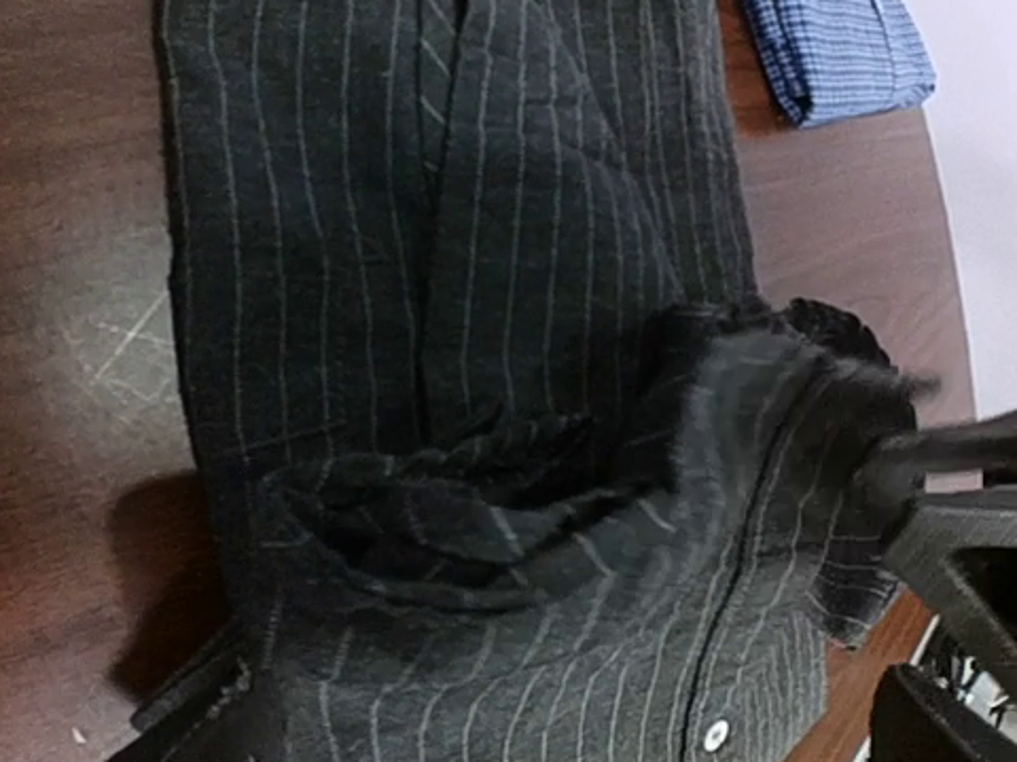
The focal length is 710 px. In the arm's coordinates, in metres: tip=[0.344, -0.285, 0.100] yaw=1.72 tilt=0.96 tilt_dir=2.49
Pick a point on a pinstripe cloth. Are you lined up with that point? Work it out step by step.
Pinstripe cloth: pixel (524, 466)
Where the gripper would land if lowered straight down: (301, 608)
Error right in the picture: about 0.051 m
Error up in the picture: about 0.037 m
Picture right, in the arm's axes = (cos(yaw), sin(yaw)) = (cos(1.72), sin(1.72)) = (-0.149, 0.989)
Picture up, in the arm's axes = (-sin(yaw), cos(yaw)) = (-0.989, -0.149)
Move = error right * picture right + error up * picture up = 0.051 * (-0.149, 0.989) + 0.037 * (-0.989, -0.149) = (-0.044, 0.045) m
Target = tip + move = (0.344, -0.285) + (-0.044, 0.045) = (0.300, -0.240) m
Length of the move = sqrt((-0.044)^2 + 0.045^2) = 0.063 m
Lined up (within 0.02 m)? 0.063 >= 0.02, so no
